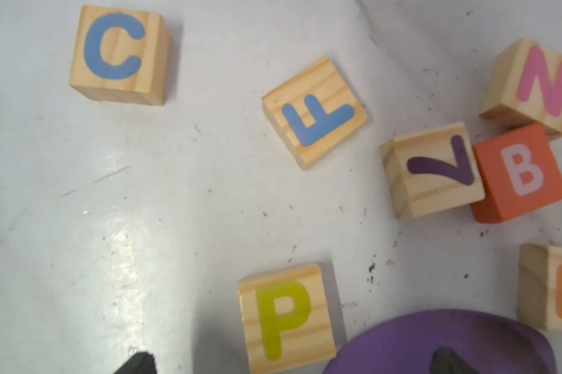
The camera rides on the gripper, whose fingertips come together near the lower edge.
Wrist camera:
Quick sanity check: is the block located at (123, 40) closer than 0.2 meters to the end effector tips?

Yes

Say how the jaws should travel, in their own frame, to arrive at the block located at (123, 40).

Left by 0.062 meters, up by 0.080 meters, forward by 0.066 meters

